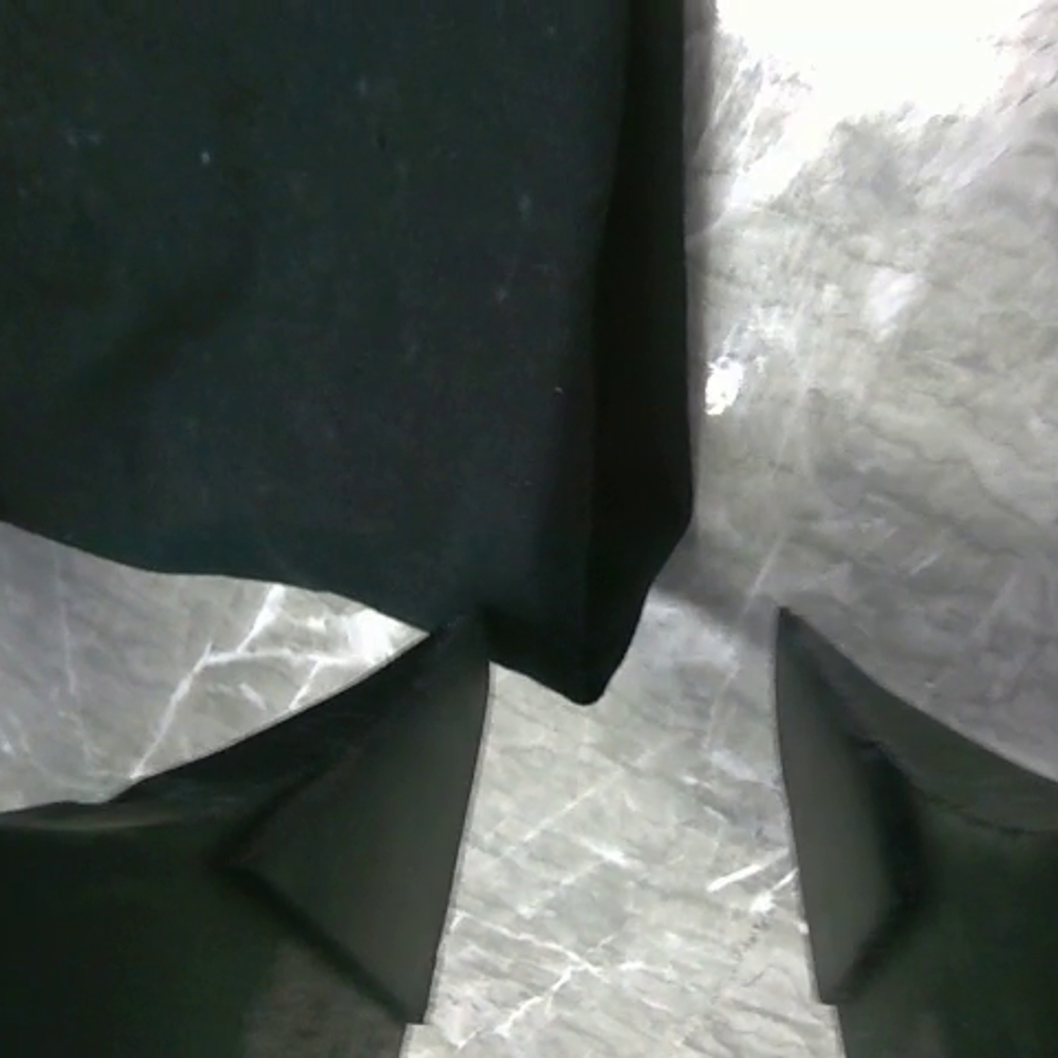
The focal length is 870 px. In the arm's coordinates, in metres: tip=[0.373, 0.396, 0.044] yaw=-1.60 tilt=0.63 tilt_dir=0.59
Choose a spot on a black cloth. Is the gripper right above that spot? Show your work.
Black cloth: at (316, 281)
Spot straight below the gripper: (682, 577)
Gap right in the image ≈ -0.073 m
Gap up in the image ≈ 0.055 m
Image right, in the arm's axes = (cos(yaw), sin(yaw)) = (cos(-1.60), sin(-1.60)) = (-0.029, -1.000)
Image up, in the arm's axes = (-sin(yaw), cos(yaw)) = (1.000, -0.029)
Move = gap right × image right + gap up × image up = -0.073 × (-0.029, -1.000) + 0.055 × (1.000, -0.029) = (0.057, 0.071) m
Target = tip + move = (0.373, 0.396) + (0.057, 0.071) = (0.430, 0.467) m
Distance to move = √(0.057² + 0.071²) = 0.091 m
Lined up (within 0.02 m)? 0.091 ≥ 0.02, so no
